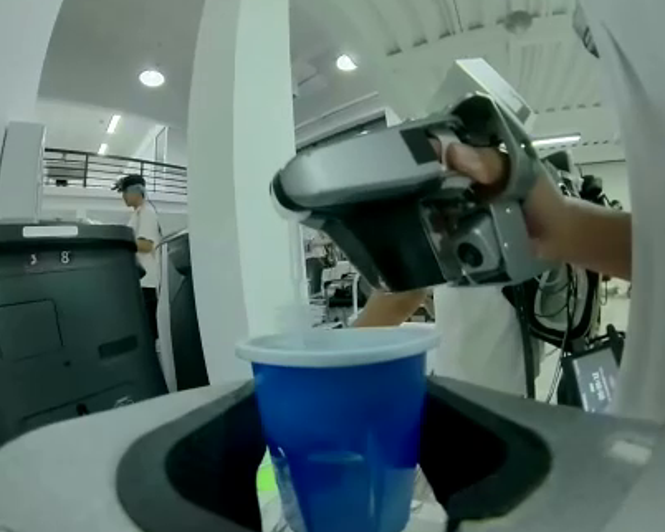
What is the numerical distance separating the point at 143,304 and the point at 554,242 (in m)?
0.879

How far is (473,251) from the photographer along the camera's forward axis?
0.449 feet

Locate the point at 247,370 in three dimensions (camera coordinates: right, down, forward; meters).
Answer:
(-0.195, 0.239, 0.532)

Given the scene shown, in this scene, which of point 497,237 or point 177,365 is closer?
point 497,237

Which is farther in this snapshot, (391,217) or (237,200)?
(237,200)

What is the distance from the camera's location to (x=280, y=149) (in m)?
0.586

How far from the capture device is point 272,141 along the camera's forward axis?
567mm

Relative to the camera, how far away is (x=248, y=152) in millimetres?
516

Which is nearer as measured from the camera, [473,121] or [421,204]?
[473,121]

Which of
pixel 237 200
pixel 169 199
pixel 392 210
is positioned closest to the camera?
pixel 392 210

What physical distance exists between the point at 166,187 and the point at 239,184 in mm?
4668

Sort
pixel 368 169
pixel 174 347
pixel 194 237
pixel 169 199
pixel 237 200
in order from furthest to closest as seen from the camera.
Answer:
pixel 169 199 → pixel 174 347 → pixel 194 237 → pixel 237 200 → pixel 368 169

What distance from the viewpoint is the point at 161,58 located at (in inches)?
97.36

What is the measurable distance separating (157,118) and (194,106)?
15.763ft

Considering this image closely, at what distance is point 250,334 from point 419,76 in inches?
94.68

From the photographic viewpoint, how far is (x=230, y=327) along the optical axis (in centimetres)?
54.4

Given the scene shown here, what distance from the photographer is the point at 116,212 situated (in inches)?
135.39

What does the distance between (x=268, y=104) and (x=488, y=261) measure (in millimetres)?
640

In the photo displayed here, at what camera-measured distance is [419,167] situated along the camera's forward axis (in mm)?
108

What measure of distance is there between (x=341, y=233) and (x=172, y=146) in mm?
5644

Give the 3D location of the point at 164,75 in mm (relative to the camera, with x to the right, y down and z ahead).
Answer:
(-2539, -2845, 2803)

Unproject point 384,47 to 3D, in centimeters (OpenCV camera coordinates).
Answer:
(36.9, -162.4, 146.8)

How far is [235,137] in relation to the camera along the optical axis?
490mm
